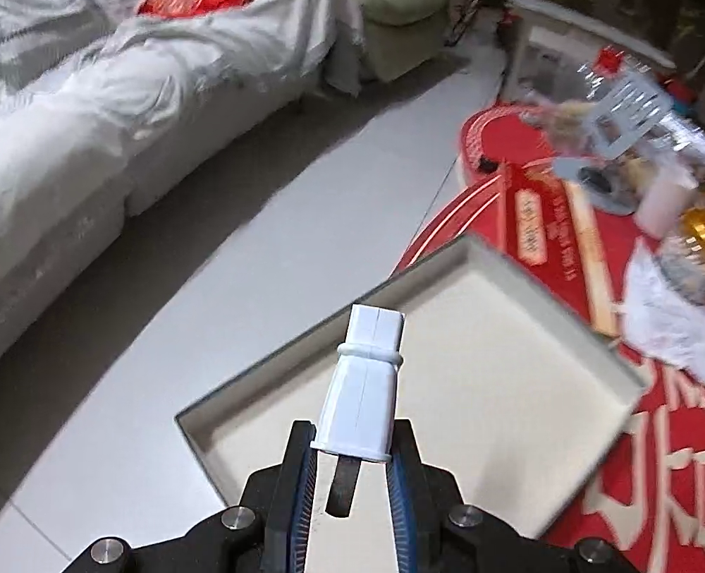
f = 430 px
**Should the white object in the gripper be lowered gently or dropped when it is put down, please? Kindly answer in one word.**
Gently

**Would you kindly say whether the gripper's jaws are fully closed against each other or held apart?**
The gripper's jaws are held apart by the object between them.

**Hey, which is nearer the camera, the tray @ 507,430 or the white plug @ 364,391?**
the white plug

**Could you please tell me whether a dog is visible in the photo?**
No, there is no dog visible in the photo.

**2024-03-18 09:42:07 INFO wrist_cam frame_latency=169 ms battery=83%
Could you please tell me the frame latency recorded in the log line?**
The recorded frame latency is 169 ms.

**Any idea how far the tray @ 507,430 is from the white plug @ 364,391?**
approximately 23.8cm

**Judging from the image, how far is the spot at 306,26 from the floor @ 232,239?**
approximately 67.9cm

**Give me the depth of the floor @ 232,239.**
approximately 105.2cm

